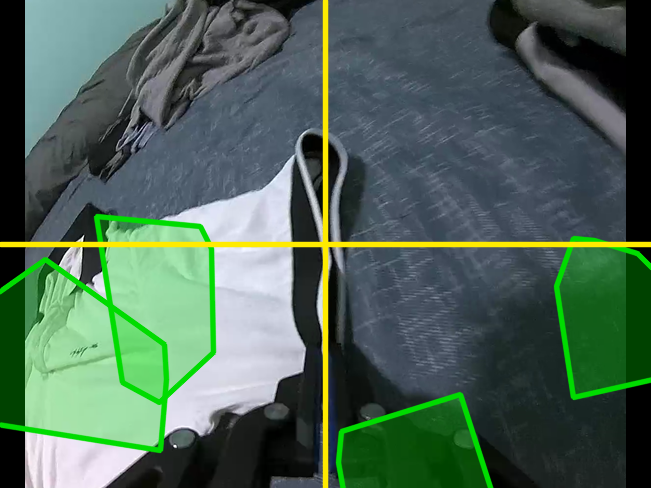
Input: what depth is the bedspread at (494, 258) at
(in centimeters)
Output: approx. 11.4 cm
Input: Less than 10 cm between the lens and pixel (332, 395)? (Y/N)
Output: Y
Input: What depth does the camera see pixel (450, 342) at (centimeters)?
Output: approx. 10.6 cm
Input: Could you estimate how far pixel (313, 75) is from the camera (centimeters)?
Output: approx. 28.2 cm
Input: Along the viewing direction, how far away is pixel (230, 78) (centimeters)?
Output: approx. 39.9 cm
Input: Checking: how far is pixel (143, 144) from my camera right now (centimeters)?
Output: approx. 43.7 cm
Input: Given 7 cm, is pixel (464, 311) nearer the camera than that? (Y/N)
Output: N
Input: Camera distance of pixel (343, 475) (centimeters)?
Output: approx. 6.0 cm
